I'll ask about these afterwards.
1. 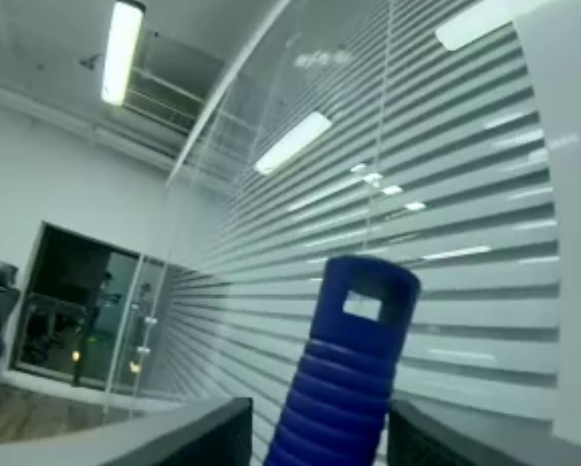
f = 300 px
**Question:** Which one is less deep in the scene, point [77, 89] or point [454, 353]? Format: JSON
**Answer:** {"result": "point [454, 353]"}

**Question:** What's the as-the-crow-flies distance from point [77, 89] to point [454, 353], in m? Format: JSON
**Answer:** {"result_m": 4.48}

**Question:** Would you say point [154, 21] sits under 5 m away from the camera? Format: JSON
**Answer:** {"result": true}

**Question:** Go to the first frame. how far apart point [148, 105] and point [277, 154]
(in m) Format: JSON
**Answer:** {"result_m": 3.37}

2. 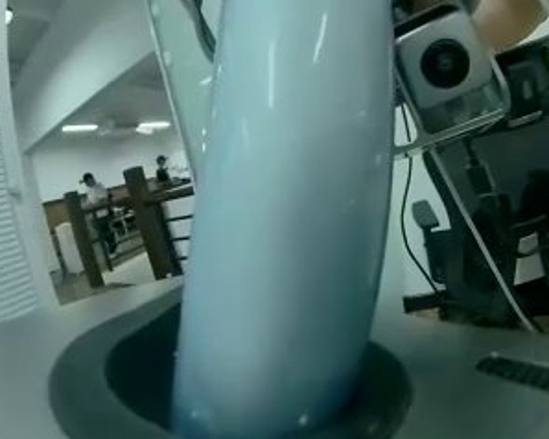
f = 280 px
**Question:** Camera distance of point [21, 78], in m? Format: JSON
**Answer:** {"result_m": 2.77}

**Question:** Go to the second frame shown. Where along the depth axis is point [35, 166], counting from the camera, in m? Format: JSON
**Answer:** {"result_m": 3.22}

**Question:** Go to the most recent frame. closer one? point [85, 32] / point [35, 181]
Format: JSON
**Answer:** {"result": "point [85, 32]"}

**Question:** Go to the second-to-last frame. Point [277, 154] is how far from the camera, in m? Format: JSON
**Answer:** {"result_m": 0.60}

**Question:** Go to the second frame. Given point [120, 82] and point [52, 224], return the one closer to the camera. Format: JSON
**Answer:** {"result": "point [120, 82]"}

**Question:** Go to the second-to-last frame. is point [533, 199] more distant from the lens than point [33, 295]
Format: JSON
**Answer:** {"result": false}

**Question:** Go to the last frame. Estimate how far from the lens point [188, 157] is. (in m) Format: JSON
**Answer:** {"result_m": 1.51}

